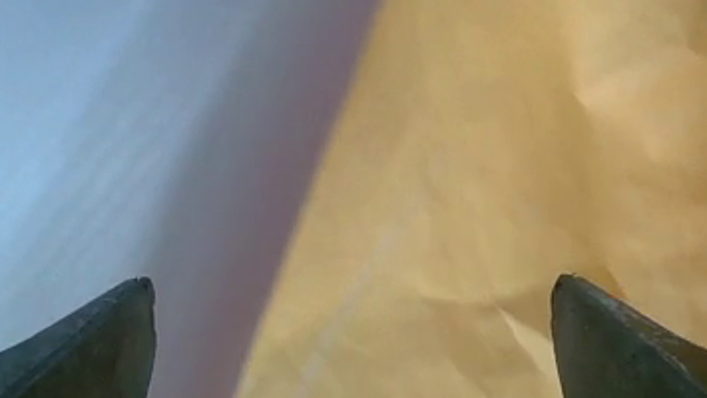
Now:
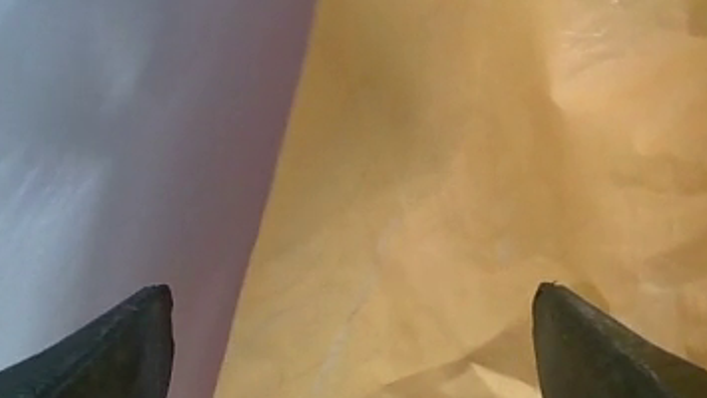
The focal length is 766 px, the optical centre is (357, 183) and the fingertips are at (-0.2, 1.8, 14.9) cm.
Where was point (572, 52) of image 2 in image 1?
[595, 60]
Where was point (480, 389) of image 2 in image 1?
[509, 334]
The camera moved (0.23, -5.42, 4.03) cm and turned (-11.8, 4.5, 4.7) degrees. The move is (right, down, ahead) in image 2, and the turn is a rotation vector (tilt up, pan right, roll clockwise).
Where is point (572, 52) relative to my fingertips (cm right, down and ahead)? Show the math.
Match in image 1: (595, 60)
Lens distortion: small
Without the rotation = (595, 60) rotated by (11.8, -4.5, -4.7) degrees = (524, -123)
Parallax in y = -123 − 52 = -175 px
Pixels from centre = -123 − 183 = -306 px
Depth = (focal length × move down − pixels from centre × move ahead) ÷ parallax = (766 × (-5.42) − (-306) × 4.03) ÷ (-175) = (-4151.72 − (-1233.18)) ÷ (-175) = -2918.54 ÷ (-175) = 16.7 cm
Right of the camera = (x − centre x) × depth ÷ focal length = (572 − 357) × 16.7 ÷ 766 = 4.7 cm
Down from the camera = (y − centre y) × depth ÷ focal length = (52 − 183) × 16.7 ÷ 766 = -2.9 cm
From the fingertips = (right, down, depth) − fingertips = (4.7, -2.9, 16.7) − (-0.2, 1.8, 14.9) = (4.9, -4.7, 1.8) cm
Is that point where the fingertips would close? no
